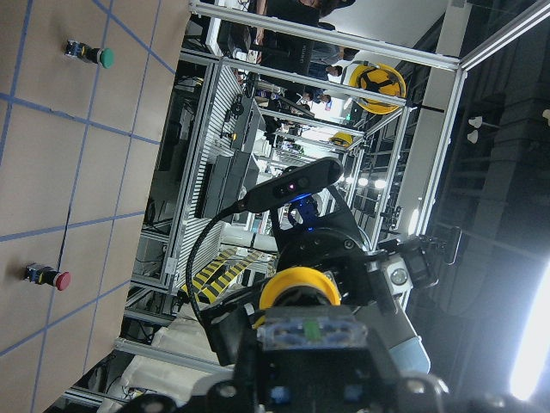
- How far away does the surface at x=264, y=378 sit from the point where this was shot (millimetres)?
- about 121 millimetres
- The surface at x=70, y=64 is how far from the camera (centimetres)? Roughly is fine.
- about 78 centimetres
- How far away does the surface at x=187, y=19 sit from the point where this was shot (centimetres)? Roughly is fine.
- about 133 centimetres
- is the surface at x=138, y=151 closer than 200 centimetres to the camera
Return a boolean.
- true
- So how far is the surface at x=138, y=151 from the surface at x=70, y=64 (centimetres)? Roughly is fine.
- about 44 centimetres
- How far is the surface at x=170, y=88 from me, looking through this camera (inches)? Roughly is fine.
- about 52 inches
